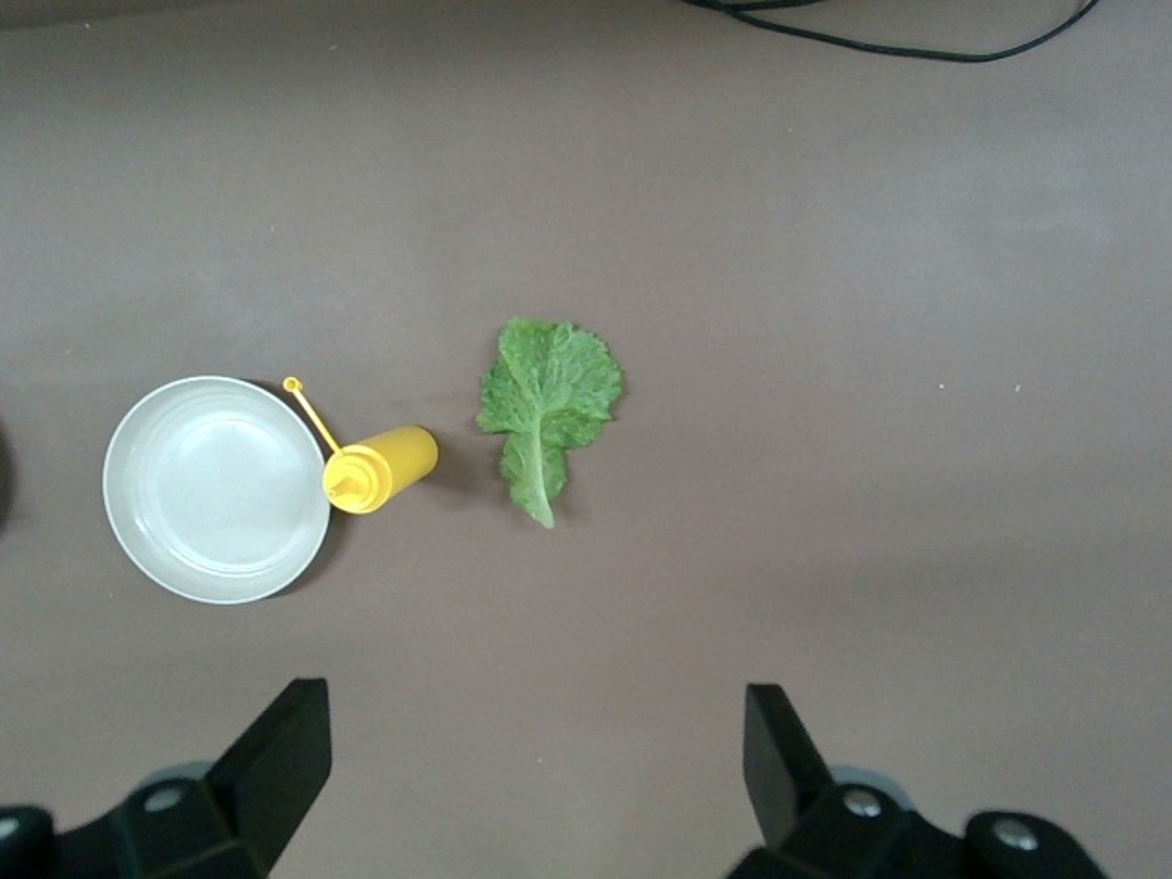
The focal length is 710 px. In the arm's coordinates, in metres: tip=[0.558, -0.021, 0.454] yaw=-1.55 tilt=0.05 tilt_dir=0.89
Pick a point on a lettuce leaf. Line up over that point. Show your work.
Lettuce leaf: pixel (548, 407)
Going straight down, the gripper lands at: (592, 467)
Error right in the image ≈ -0.036 m
Error up in the image ≈ 0.053 m
Image right, in the arm's axes = (cos(yaw), sin(yaw)) = (cos(-1.55), sin(-1.55)) = (0.021, -1.000)
Image up, in the arm's axes = (-sin(yaw), cos(yaw)) = (1.000, 0.021)
Move = error right * image right + error up * image up = -0.036 * (0.021, -1.000) + 0.053 * (1.000, 0.021) = (0.052, 0.037) m
Target = tip + move = (0.558, -0.021) + (0.052, 0.037) = (0.610, 0.016) m
Length of the move = sqrt(0.052^2 + 0.037^2) = 0.064 m
Lined up before the move (within 0.02 m)? 0.064 >= 0.02, so no
